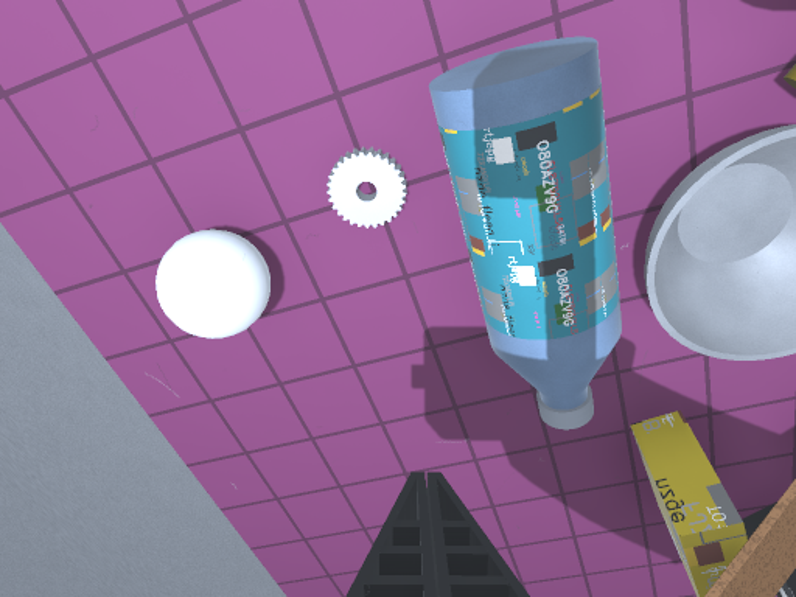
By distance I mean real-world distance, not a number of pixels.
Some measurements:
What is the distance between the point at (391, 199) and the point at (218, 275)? 9.2 cm
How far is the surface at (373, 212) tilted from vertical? 90 degrees
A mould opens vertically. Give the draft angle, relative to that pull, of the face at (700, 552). 90 degrees
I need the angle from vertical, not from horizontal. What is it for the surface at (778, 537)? 53 degrees
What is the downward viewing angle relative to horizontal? 58 degrees
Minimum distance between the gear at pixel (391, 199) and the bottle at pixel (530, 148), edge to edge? 2.8 cm
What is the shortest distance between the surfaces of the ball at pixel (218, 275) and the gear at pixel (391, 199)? 4.5 cm
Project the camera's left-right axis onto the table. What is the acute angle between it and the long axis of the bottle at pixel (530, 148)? 74 degrees
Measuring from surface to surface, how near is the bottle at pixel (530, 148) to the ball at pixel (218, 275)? 10.4 cm
